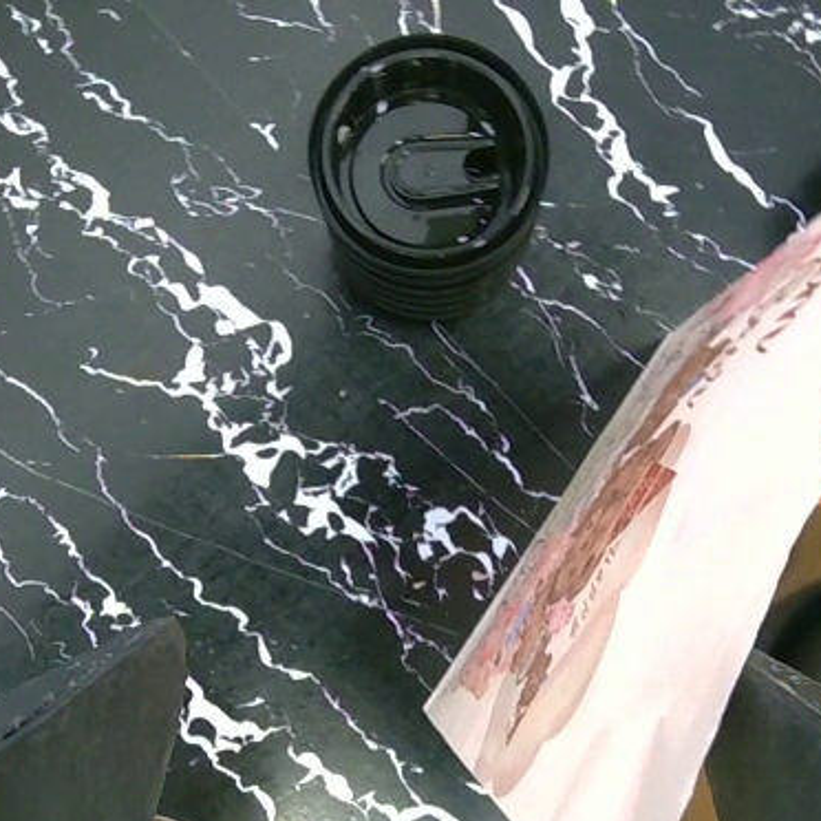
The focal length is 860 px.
### For the black lid seen at (427,131), what's the left/right correction for the gripper, in centimeters?
0.9 centimetres to the left.

### Along the gripper's axis, how far is the black lid seen at (427,131) ahead of the jaws, in centimeters?
25.8 centimetres.

